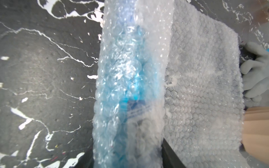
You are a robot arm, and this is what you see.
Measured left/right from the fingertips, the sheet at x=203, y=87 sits 12.3 cm to the right.
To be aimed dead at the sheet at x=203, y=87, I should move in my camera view up.
